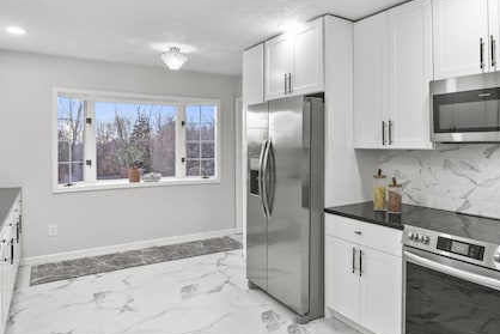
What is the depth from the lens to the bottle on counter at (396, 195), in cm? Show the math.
Edge pixels: (394, 176), (394, 214)
Physical size parallel to the image plane: about 27.4 cm
Apparent size = 214 - 176 = 38 px
Focal length: about 390 px
Depth = focal length * physical size / apparent size = 390 * 27.4 / 38 = 281.2 cm
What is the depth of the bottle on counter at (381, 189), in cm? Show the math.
Edge pixels: (380, 168), (379, 211)
Physical size parallel to the image plane: about 32.4 cm
Apparent size = sqrt((380 - 379)^2 + (211 - 168)^2) = 43 px
Depth = focal length * physical size / apparent size = 390 * 32.4 / 43 = 293.9 cm
